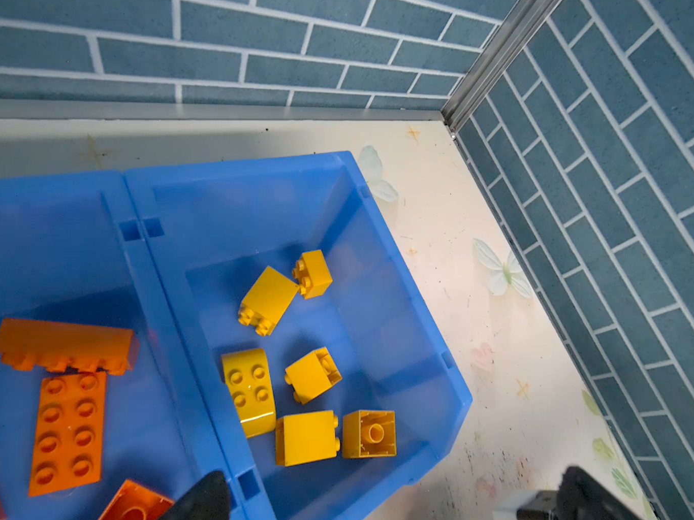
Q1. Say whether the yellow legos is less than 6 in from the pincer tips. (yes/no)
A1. no

